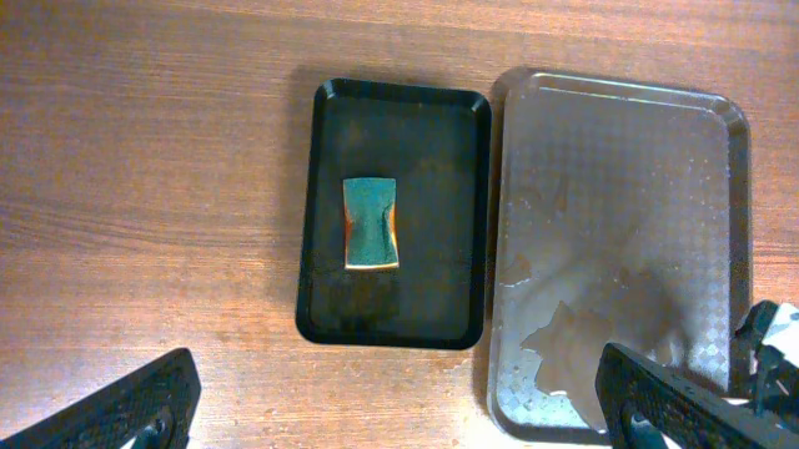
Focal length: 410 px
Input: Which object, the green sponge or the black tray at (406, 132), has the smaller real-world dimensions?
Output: The green sponge.
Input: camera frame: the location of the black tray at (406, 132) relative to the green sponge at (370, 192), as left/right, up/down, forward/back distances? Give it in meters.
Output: Right by 0.038 metres, up by 0.071 metres, forward by 0.038 metres.
